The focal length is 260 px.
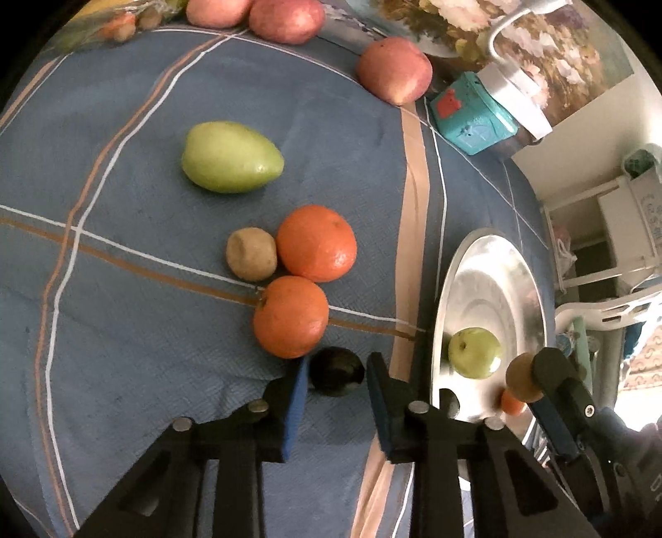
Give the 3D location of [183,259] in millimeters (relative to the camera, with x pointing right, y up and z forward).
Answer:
(-74, 15, 108)

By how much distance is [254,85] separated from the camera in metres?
0.14

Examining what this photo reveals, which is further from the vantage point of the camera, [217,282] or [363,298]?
[363,298]

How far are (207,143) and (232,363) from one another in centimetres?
10.5

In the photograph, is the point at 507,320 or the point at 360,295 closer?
the point at 360,295

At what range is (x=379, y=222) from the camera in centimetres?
16.4

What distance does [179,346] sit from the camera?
10.1 centimetres

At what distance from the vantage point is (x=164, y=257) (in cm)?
10.3

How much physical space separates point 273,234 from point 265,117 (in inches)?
3.47

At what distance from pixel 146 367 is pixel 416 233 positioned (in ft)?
0.62

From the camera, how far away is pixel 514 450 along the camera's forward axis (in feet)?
0.16

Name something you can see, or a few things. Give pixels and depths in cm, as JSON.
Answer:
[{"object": "dark plum", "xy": [336, 371], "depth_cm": 11.5}]

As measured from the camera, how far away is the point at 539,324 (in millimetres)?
235

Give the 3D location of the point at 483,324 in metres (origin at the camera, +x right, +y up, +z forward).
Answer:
(0.144, -0.032, 0.214)

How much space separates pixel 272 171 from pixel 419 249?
0.380 ft

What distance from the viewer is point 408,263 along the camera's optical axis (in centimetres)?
17.1

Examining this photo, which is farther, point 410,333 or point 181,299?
point 410,333

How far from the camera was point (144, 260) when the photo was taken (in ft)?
0.32
